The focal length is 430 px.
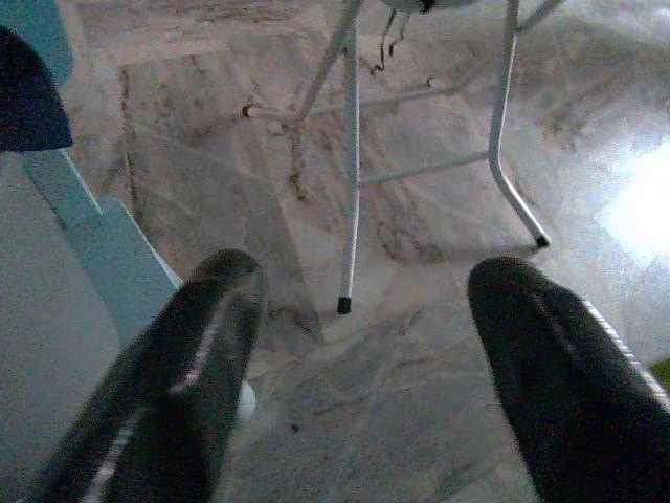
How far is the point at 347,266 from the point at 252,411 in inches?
12.19

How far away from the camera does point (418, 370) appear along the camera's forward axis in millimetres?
796

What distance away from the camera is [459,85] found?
1038 mm

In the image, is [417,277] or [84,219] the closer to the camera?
[84,219]

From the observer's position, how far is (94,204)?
0.54 m

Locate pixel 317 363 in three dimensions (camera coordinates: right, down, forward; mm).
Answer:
(-36, 206, 780)

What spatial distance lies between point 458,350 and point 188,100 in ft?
2.92

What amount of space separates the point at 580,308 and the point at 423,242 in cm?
88.6

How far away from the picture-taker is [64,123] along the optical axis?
26.0 cm

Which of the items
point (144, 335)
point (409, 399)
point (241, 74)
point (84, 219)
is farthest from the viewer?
point (241, 74)

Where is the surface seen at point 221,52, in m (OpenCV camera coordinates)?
(-0.332, -0.567, 1.212)

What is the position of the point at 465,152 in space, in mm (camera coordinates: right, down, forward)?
(335, -257, 1109)

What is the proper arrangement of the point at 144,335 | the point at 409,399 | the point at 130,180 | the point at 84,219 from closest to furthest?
the point at 144,335 → the point at 84,219 → the point at 409,399 → the point at 130,180

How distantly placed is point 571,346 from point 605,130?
1437 mm

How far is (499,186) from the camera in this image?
3.096 feet

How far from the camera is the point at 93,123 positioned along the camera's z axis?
1013mm

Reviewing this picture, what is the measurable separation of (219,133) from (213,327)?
105.5 cm

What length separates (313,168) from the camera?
1018mm

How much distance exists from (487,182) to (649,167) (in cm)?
50.8

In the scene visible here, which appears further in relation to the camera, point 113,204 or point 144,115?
point 144,115

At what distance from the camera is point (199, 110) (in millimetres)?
1076

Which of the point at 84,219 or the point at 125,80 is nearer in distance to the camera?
the point at 84,219

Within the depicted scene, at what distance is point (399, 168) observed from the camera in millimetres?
1052
